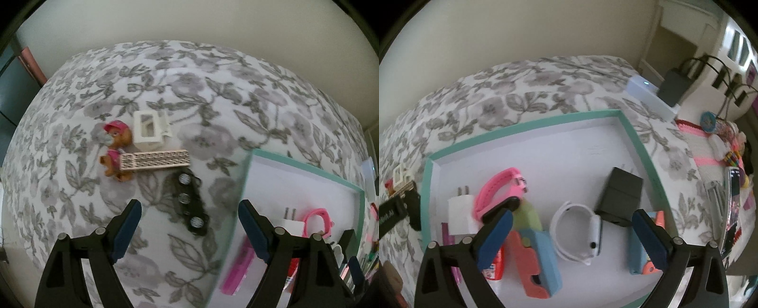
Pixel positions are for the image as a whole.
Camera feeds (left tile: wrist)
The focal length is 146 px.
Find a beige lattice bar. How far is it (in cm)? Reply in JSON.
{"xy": [156, 159], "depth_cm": 16.0}
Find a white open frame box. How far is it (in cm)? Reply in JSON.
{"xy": [149, 129], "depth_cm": 18.1}
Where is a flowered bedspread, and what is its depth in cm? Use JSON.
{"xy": [213, 78], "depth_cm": 23.5}
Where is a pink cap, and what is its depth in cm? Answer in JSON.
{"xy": [117, 125], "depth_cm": 16.8}
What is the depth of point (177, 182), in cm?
14.6
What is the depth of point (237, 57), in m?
0.26
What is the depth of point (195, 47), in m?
0.28
